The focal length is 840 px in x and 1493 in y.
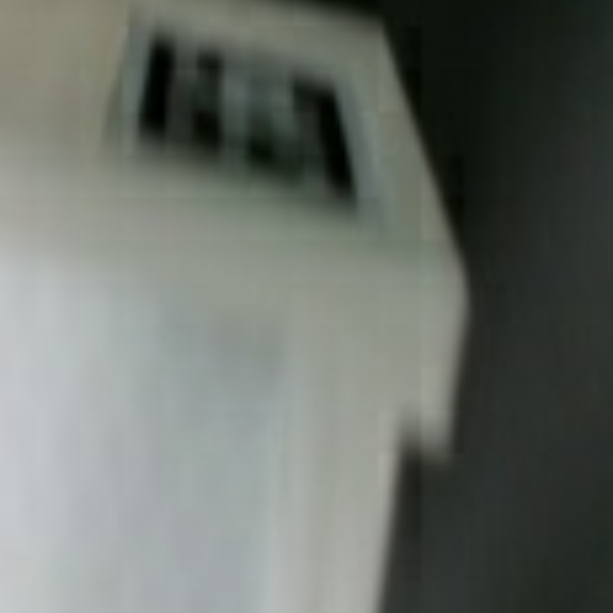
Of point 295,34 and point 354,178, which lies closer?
point 354,178

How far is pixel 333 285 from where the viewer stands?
6.9 cm

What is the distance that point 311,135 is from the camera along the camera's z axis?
0.082 meters

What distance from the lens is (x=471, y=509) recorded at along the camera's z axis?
12.3 centimetres

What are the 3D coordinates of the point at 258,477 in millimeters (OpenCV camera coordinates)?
(-7, 13, 119)

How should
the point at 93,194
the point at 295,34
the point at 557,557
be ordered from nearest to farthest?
the point at 93,194
the point at 295,34
the point at 557,557

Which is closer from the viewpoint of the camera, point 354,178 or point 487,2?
point 354,178

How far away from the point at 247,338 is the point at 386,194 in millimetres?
40

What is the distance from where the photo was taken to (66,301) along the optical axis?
110 mm

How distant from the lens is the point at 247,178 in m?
0.072

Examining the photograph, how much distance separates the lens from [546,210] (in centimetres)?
11.4

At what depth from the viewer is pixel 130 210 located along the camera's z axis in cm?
6.6

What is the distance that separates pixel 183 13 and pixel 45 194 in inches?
1.31

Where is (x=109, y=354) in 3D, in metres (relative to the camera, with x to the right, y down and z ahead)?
(-0.027, 0.004, 0.113)

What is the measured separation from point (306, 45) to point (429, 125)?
0.020 metres

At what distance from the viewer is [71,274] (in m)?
0.110

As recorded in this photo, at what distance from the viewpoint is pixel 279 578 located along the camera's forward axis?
0.122m

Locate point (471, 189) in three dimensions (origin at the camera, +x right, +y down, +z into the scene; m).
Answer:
(0.022, -0.009, 0.112)

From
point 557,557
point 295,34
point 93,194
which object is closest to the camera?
point 93,194

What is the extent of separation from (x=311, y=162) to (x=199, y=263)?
1.5 centimetres

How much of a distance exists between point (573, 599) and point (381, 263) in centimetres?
7.2
